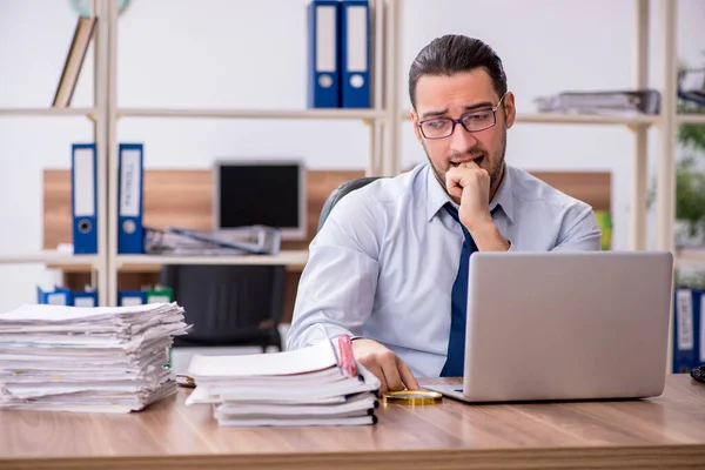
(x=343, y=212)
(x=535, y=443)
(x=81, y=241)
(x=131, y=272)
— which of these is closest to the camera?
(x=535, y=443)

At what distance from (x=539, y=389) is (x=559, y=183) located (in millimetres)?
3931

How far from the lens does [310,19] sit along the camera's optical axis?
2.99 meters

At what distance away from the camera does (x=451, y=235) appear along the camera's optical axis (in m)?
1.98

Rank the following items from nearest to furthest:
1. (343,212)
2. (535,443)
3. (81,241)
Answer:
(535,443), (343,212), (81,241)

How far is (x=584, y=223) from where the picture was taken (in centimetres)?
203

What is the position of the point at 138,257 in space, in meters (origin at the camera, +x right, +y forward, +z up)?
(-0.68, 2.94, -0.07)

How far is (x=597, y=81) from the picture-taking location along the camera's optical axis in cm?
569

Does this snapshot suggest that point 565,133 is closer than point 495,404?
No

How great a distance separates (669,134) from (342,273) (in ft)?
5.70

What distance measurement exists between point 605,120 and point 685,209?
1.80 metres

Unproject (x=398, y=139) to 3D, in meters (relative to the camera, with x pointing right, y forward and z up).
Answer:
(0.15, 3.02, 0.31)

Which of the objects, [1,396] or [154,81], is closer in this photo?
[1,396]

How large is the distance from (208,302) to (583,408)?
3194 millimetres

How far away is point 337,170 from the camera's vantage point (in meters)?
5.04

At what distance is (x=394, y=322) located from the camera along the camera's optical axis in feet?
6.30

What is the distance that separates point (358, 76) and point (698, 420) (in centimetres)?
196

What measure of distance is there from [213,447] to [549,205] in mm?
1187

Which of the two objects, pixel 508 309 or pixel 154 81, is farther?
pixel 154 81

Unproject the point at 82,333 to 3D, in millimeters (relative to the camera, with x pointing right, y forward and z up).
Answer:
(-383, 1315, -140)

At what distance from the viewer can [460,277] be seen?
1877 millimetres

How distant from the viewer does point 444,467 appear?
1073 millimetres

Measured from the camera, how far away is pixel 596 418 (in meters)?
1.26
